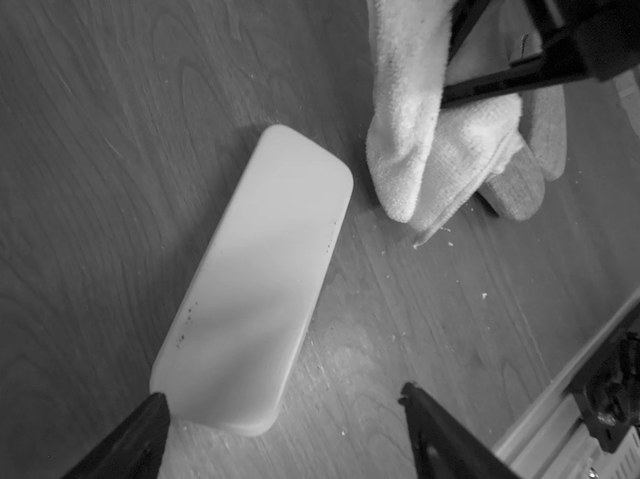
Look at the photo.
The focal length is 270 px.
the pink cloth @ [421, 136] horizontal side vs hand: right
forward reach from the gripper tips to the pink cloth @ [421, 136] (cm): 9.5
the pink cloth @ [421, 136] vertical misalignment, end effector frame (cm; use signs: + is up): +7.1
